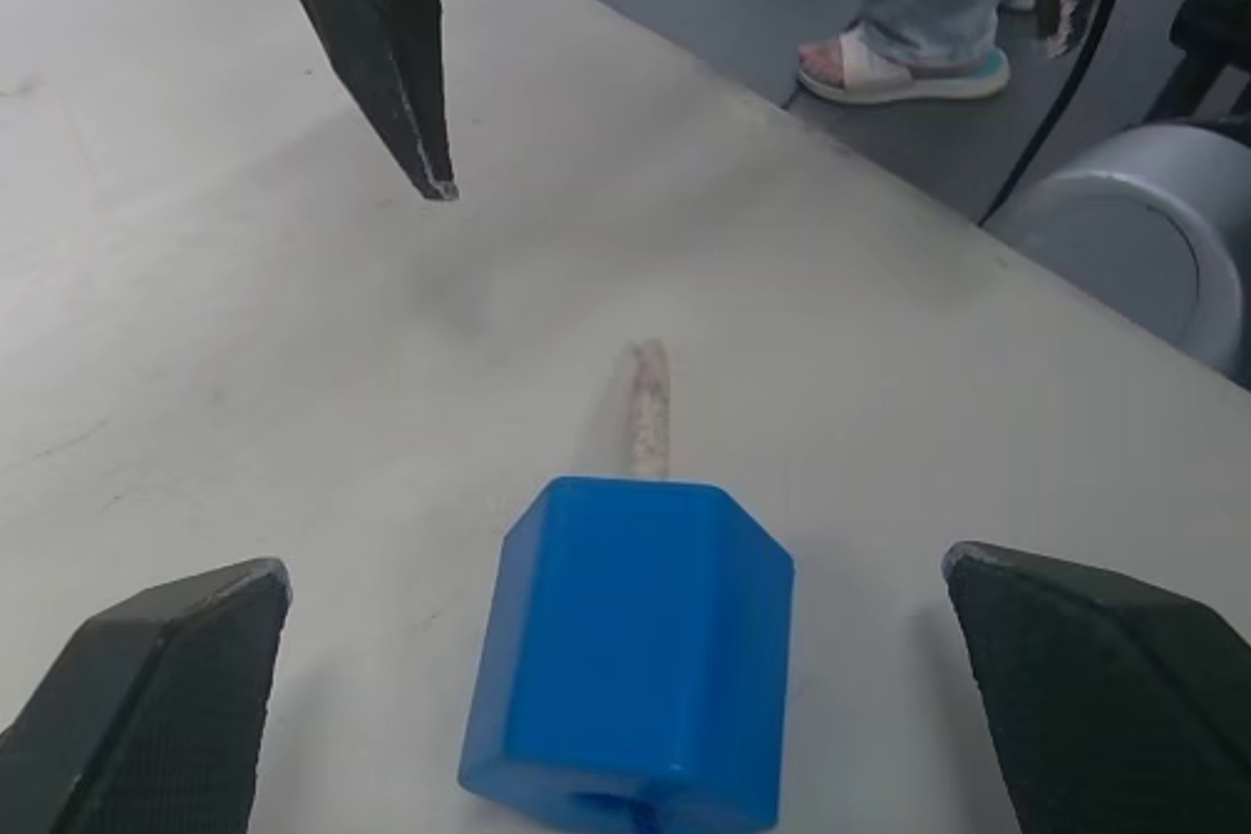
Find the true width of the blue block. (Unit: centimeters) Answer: 3.0 cm
